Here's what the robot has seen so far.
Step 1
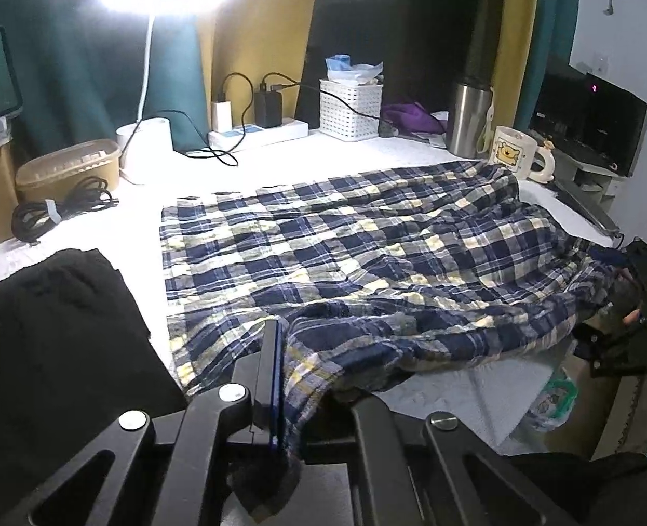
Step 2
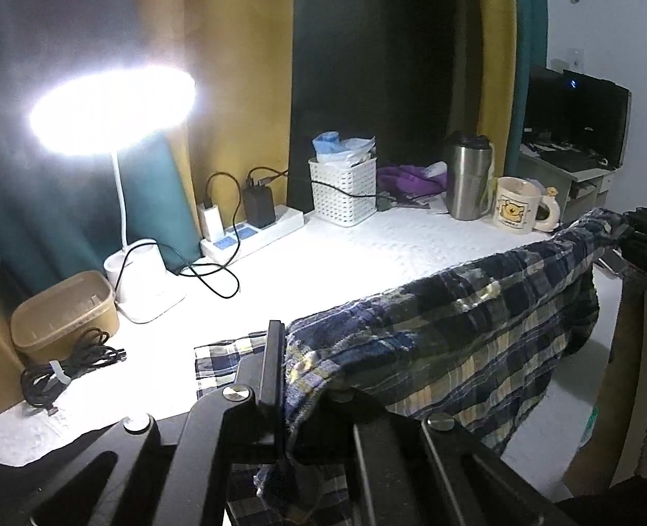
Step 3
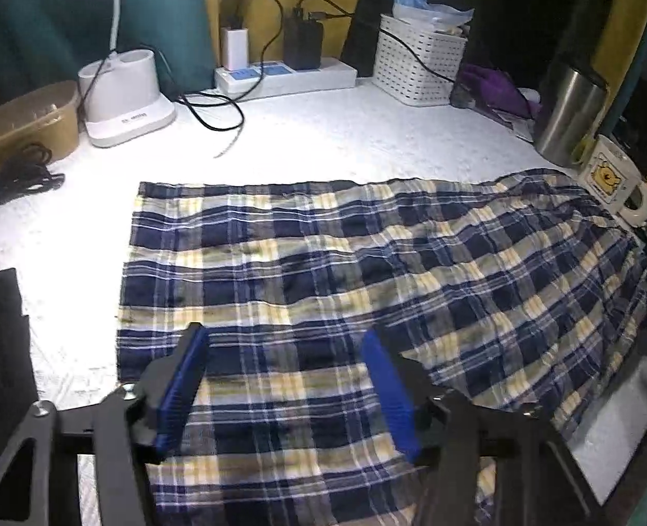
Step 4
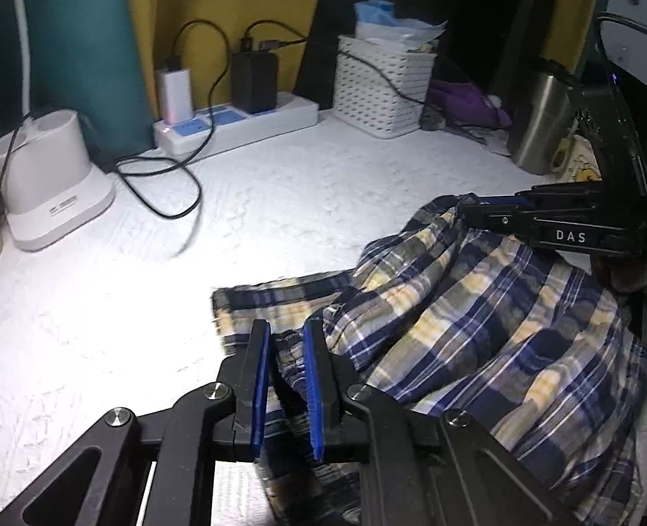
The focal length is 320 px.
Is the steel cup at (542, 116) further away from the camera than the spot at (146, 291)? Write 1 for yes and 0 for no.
1
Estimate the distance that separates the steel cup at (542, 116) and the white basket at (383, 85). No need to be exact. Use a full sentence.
Between the steel cup at (542, 116) and the white basket at (383, 85), the distance is 23 cm.
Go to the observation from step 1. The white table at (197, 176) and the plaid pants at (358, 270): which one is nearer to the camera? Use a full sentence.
From the camera's viewpoint, the closer of the white table at (197, 176) and the plaid pants at (358, 270) is the plaid pants.
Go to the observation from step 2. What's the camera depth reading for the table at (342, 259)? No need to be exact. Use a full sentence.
The range from the camera to the table at (342, 259) is 51 cm.
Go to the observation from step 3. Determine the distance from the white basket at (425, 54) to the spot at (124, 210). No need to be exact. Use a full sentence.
Measured in 3D, the distance from the white basket at (425, 54) to the spot at (124, 210) is 38 cm.
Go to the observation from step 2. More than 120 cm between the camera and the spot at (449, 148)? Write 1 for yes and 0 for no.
0
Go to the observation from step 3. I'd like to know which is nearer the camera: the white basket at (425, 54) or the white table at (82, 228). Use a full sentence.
Of the white basket at (425, 54) and the white table at (82, 228), the lower depth value goes to the white table.
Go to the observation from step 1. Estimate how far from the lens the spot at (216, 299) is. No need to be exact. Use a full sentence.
Judging by eye, the spot at (216, 299) is 24 cm from the camera.
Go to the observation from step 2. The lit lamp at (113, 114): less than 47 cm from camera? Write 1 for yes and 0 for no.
1
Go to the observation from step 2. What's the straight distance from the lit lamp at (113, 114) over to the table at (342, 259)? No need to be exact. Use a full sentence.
Measured point to point, the lit lamp at (113, 114) and the table at (342, 259) are 38 cm apart.
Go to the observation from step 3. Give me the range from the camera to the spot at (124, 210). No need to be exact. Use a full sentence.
The distance from the camera to the spot at (124, 210) comes out to 21 cm.
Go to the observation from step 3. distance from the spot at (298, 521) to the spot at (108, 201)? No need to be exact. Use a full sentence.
The distance of the spot at (298, 521) from the spot at (108, 201) is about 26 cm.
